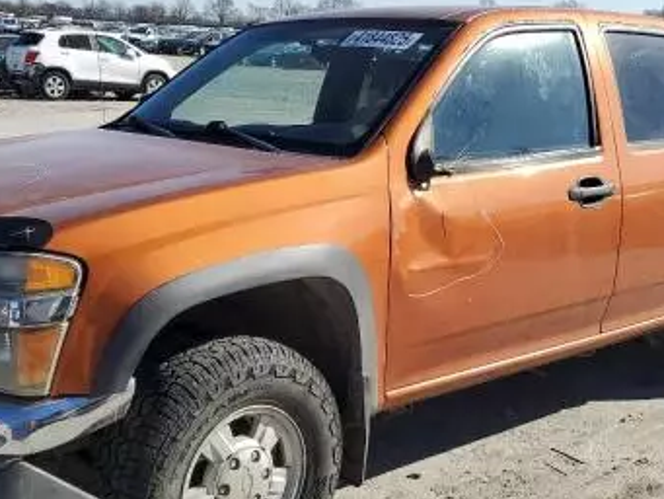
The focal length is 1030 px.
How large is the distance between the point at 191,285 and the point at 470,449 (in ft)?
6.77

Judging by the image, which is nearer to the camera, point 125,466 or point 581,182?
point 125,466

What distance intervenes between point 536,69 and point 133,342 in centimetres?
214

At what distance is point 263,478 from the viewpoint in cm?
325

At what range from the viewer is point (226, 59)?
457 cm

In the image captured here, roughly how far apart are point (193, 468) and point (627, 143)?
2395mm

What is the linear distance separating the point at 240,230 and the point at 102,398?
0.65 meters

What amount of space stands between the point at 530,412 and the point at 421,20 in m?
2.04

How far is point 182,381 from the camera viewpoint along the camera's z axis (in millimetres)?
2975

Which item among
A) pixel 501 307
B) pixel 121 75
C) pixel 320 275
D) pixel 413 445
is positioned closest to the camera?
pixel 320 275

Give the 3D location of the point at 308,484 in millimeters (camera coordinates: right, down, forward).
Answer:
(-77, 769, 3370)

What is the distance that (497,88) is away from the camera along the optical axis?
3.98m

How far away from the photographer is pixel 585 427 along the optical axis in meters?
4.87

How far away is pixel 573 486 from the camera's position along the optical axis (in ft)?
13.9

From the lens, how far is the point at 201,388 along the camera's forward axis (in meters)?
2.98

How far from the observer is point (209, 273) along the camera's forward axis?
2.99m

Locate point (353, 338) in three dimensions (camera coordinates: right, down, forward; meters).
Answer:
(0.07, 0.29, 3.43)

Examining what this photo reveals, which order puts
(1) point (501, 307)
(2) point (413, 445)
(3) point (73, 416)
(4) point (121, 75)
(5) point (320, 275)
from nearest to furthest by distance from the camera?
(3) point (73, 416), (5) point (320, 275), (1) point (501, 307), (2) point (413, 445), (4) point (121, 75)

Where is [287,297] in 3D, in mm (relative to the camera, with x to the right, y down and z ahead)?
(-150, 160, 3452)

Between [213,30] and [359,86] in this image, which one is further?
[213,30]

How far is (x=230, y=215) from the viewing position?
10.1 feet

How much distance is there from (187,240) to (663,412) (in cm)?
308
